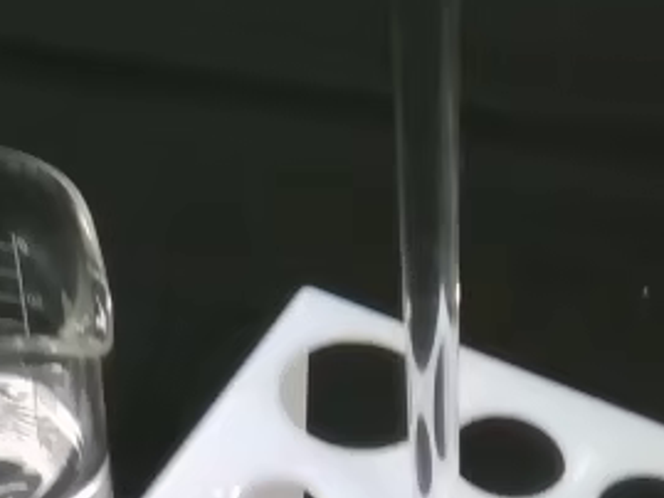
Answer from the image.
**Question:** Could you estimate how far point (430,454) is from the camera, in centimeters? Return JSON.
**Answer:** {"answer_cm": 23.7}

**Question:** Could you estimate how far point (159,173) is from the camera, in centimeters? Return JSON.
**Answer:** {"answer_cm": 48.0}

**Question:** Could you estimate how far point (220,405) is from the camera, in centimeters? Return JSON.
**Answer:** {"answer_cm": 29.4}

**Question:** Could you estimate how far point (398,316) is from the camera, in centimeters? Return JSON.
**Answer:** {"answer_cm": 43.8}

